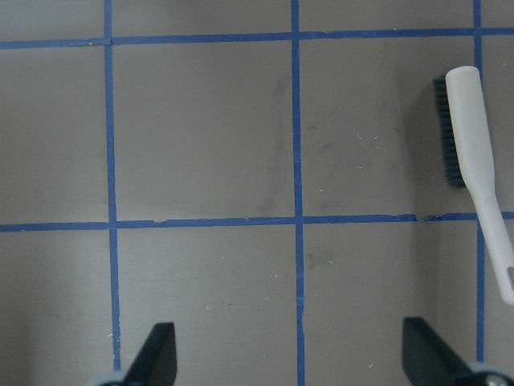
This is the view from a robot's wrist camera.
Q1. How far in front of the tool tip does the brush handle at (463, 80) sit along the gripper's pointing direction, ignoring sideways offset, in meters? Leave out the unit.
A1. 0.29

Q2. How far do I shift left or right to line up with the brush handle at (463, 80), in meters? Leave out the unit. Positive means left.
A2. -0.22

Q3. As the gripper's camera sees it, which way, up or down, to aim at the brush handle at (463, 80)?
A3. up

